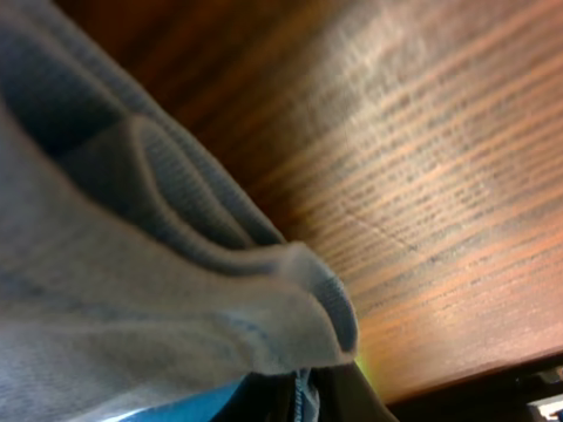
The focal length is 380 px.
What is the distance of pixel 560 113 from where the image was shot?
4.8cm

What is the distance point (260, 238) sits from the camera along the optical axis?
62mm

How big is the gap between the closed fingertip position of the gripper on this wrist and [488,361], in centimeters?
13.8

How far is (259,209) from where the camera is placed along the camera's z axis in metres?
0.06

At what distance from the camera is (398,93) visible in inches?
1.66

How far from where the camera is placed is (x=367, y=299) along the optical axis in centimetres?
9.0

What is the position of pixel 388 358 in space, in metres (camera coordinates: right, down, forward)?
(0.040, 0.055, 0.140)

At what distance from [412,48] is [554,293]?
11.1 centimetres

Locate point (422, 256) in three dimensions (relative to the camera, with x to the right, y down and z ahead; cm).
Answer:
(2.9, 0.9, 7.6)

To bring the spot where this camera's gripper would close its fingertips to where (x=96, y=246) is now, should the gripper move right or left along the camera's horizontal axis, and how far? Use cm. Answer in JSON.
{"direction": "left", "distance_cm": 2.9}

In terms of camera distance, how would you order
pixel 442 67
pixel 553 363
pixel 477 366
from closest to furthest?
pixel 442 67 → pixel 477 366 → pixel 553 363

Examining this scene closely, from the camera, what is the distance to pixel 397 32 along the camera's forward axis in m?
0.04

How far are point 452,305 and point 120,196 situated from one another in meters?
0.09

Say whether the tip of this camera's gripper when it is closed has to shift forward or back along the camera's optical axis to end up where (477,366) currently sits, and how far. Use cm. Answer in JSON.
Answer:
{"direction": "forward", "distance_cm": 9.4}

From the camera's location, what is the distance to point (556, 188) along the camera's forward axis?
6.3 centimetres

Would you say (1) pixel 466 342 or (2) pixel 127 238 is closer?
(2) pixel 127 238

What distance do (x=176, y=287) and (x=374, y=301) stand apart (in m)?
0.05

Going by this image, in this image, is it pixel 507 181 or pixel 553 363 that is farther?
pixel 553 363

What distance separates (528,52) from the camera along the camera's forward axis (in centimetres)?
4.0

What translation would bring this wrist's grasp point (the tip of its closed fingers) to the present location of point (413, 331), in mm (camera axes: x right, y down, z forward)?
(36, 3, 23)

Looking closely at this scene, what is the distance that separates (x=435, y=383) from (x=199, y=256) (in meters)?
0.20

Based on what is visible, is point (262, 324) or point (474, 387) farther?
point (474, 387)

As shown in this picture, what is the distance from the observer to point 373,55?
0.04m

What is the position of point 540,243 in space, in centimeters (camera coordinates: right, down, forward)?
(5.7, 0.7, 8.1)

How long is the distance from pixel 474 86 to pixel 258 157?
0.03m

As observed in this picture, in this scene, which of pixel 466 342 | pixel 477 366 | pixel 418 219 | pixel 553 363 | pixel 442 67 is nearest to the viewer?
pixel 442 67

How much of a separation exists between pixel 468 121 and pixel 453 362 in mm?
157
